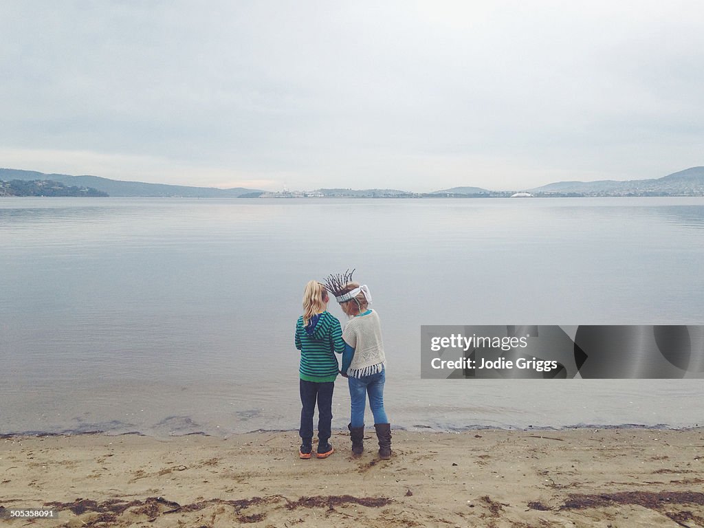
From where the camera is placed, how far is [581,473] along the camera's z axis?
5.50m

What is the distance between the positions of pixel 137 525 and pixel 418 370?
20.4 ft

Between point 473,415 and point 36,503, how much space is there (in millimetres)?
5170

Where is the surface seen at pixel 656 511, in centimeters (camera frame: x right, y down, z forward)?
(242, 196, 460)

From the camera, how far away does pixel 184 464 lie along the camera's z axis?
5.90 meters

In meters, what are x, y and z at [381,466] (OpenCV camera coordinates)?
(0.30, 2.00, 5.74)

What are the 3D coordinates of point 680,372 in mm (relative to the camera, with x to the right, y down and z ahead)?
(5460, 1809, 9641)

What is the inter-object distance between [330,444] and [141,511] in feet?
7.17

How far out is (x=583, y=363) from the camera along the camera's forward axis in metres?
10.4

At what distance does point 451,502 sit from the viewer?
4859 millimetres

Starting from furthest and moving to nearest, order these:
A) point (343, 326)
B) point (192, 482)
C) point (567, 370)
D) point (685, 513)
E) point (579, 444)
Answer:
1. point (343, 326)
2. point (567, 370)
3. point (579, 444)
4. point (192, 482)
5. point (685, 513)

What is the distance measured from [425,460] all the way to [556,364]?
16.7 ft

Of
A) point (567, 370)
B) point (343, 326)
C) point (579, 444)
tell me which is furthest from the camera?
point (343, 326)

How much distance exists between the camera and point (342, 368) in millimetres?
5973

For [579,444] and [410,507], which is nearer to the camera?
[410,507]

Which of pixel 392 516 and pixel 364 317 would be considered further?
pixel 364 317

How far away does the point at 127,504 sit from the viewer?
4859mm

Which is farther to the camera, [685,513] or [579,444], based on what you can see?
[579,444]

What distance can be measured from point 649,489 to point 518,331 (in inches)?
351

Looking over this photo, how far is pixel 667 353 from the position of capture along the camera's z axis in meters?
11.0

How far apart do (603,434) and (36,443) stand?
21.6ft

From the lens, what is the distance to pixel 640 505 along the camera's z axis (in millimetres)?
4707

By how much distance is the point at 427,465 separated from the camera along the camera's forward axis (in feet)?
18.9
